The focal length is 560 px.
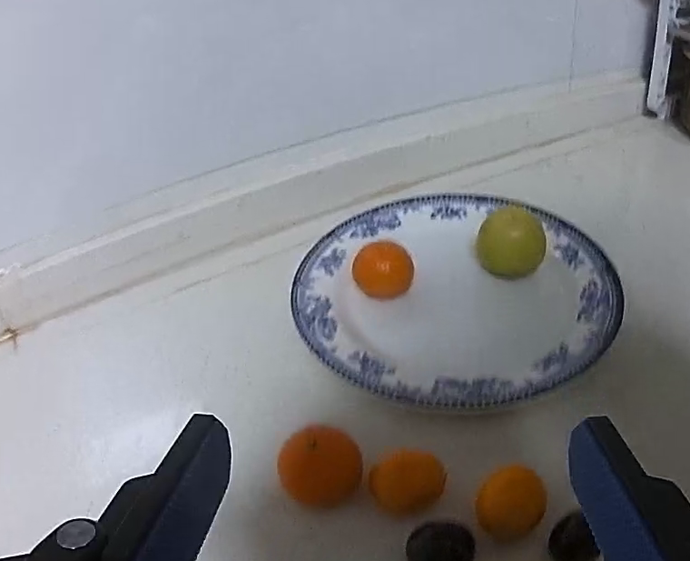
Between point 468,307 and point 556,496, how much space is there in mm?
144

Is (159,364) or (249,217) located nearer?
(159,364)

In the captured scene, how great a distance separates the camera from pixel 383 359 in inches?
12.50

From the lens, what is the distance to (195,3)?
0.34m

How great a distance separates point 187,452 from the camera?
97 millimetres

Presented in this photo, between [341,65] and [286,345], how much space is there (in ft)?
0.73

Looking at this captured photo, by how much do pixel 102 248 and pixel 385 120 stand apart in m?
0.25

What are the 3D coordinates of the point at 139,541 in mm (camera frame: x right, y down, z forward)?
(-32, 39, 73)

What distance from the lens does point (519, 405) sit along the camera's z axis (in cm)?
28.8

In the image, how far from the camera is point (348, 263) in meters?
0.39

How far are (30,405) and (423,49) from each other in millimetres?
408

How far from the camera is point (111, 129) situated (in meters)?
0.36

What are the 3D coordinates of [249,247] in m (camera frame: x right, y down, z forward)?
(-0.076, -0.026, 0.439)

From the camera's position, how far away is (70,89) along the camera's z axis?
1.086ft

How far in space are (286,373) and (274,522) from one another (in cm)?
10.0

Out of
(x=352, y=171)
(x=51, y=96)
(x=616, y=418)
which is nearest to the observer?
(x=616, y=418)

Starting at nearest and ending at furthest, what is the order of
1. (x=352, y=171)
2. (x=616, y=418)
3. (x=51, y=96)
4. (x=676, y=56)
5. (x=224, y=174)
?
1. (x=616, y=418)
2. (x=51, y=96)
3. (x=224, y=174)
4. (x=352, y=171)
5. (x=676, y=56)

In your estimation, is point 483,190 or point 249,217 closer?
point 249,217

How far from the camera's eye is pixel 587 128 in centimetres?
55.8

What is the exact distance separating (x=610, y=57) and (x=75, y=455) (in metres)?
0.63

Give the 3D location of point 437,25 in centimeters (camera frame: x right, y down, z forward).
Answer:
(7.4, -21.6, 43.1)

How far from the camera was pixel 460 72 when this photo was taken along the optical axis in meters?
0.47

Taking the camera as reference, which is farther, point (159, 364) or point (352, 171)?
point (352, 171)
